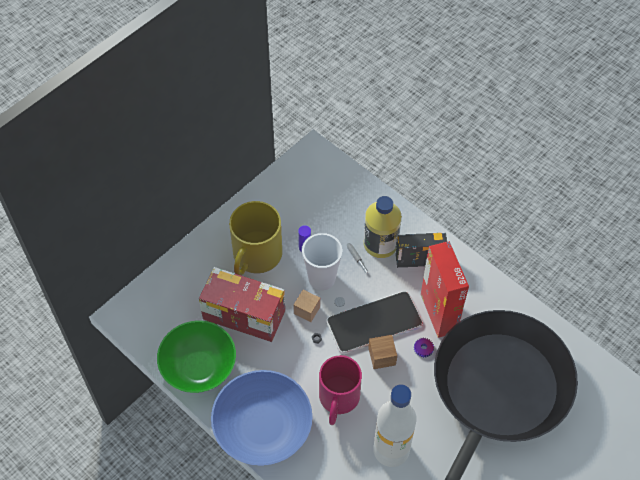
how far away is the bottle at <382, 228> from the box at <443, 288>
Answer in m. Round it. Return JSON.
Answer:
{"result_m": 0.2}
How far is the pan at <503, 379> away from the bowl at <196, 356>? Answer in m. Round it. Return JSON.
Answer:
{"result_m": 0.5}
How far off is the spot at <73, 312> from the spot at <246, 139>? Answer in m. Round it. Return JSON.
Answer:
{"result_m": 0.5}
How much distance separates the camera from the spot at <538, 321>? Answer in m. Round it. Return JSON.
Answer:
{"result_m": 1.8}
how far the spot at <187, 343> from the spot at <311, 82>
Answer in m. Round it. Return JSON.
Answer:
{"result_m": 1.4}
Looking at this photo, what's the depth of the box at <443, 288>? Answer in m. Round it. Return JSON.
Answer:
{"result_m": 1.7}
